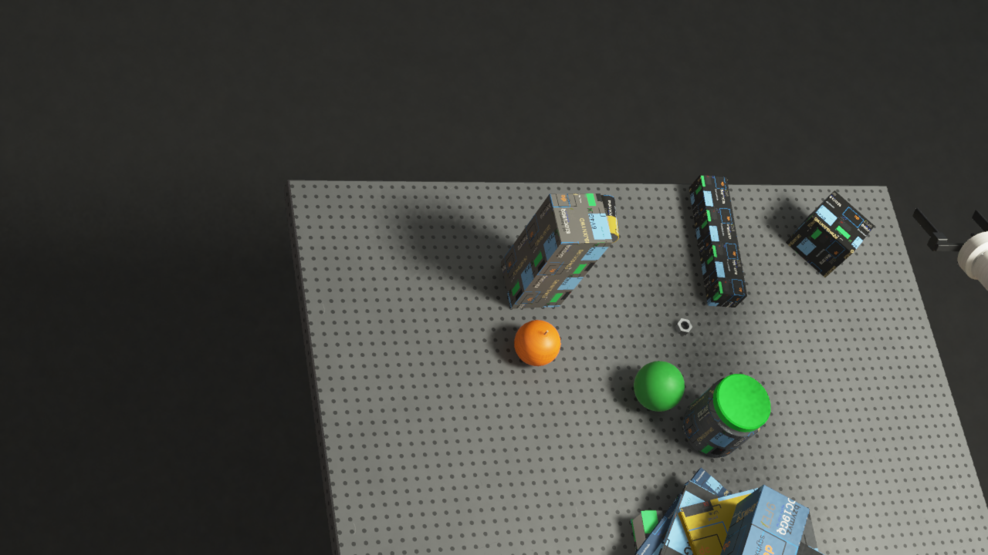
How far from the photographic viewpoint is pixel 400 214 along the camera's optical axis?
2112mm

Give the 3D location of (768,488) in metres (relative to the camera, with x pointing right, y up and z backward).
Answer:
(0.336, -0.259, -1.937)

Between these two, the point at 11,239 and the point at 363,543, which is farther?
the point at 11,239

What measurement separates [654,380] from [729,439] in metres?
0.122

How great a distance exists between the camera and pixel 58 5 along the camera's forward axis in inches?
124.33

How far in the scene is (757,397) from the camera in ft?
6.686

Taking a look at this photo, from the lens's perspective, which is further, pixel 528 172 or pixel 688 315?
pixel 528 172

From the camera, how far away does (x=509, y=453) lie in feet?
6.575

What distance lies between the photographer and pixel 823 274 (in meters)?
2.294

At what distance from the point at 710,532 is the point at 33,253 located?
1499 millimetres

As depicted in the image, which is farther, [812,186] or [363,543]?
[812,186]

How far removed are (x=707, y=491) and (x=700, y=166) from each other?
160.0cm

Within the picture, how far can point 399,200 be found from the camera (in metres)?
2.122

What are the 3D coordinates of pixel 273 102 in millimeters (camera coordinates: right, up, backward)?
(-449, 356, -3220)

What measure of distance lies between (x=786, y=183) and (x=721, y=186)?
4.434 ft

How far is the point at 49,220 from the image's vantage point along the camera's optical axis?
294.2 centimetres

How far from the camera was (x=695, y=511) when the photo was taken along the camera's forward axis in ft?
6.480

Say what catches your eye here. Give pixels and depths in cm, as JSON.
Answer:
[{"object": "box", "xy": [556, 250], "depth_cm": 195.8}]
